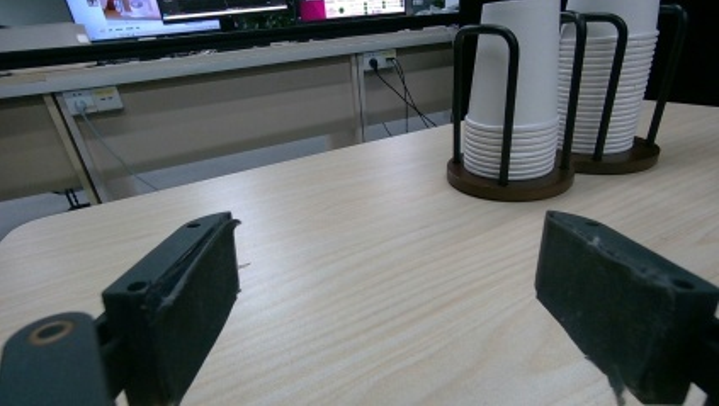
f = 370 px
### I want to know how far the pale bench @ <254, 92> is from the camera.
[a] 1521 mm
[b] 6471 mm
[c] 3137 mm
[a] 1521 mm

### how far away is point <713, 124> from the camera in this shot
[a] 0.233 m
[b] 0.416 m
[b] 0.416 m

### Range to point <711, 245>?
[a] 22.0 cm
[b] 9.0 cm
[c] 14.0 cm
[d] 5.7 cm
[a] 22.0 cm

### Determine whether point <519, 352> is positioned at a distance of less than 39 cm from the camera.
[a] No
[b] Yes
[b] Yes

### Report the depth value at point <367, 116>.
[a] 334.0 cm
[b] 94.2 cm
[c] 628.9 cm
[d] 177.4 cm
[d] 177.4 cm

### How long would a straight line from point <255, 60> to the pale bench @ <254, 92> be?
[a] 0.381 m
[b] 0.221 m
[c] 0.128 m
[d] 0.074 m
[c] 0.128 m

